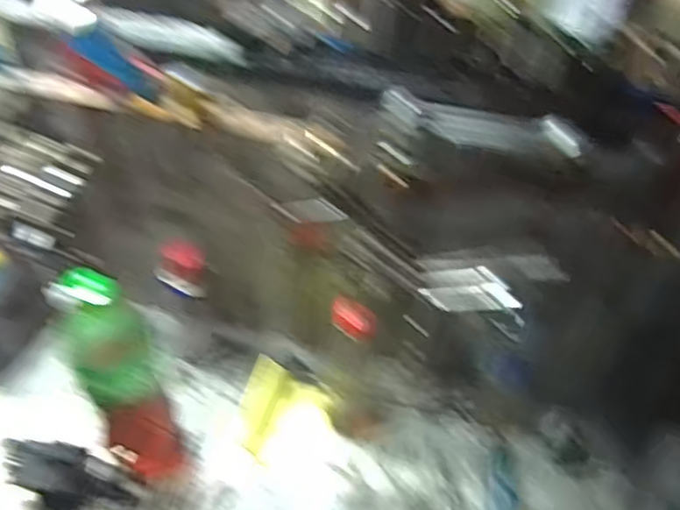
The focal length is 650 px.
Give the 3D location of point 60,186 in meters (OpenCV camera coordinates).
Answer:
(-0.280, -0.069, 0.652)

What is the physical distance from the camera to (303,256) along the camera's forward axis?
29.01 inches

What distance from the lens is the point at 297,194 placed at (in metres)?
0.650

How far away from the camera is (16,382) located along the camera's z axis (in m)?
0.786

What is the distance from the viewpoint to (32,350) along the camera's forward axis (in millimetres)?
770

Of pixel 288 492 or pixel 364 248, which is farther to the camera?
pixel 288 492

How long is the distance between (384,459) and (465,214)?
29.4cm

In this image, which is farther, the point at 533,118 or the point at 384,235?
the point at 384,235

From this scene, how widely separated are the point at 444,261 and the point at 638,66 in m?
0.241

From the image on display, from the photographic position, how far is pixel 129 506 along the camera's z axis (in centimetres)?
68.1

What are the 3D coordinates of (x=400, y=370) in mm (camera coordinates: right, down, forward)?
(76, 144, 815)

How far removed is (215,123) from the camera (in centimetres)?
59.9

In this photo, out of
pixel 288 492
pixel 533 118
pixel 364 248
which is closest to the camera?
pixel 533 118

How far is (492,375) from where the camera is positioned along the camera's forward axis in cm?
73.8

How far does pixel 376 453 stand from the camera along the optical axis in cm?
73.4

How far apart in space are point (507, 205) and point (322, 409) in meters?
0.332

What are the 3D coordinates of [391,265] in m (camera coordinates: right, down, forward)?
(0.048, 0.010, 0.612)

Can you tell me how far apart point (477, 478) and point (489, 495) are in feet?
0.081

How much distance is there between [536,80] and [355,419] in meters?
0.424

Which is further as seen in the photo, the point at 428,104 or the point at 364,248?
the point at 364,248

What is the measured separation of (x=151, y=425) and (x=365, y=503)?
255mm

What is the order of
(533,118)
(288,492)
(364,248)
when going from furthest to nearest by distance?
(288,492) > (364,248) > (533,118)

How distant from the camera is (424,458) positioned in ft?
2.440
